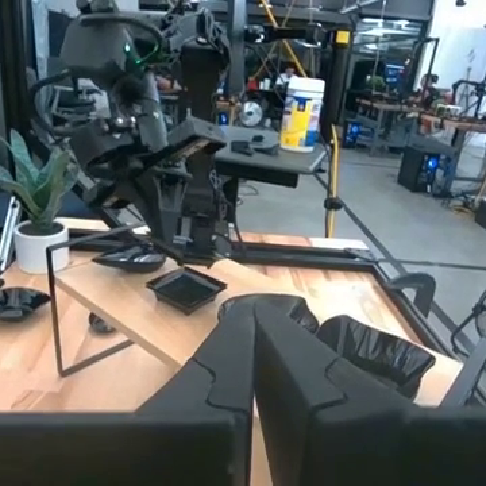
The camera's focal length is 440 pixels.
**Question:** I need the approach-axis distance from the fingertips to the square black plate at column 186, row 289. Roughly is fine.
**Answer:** 314 millimeters

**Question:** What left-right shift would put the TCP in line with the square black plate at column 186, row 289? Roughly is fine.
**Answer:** 38 millimeters left

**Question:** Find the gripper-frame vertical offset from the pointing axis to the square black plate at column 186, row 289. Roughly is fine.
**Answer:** 146 millimeters down

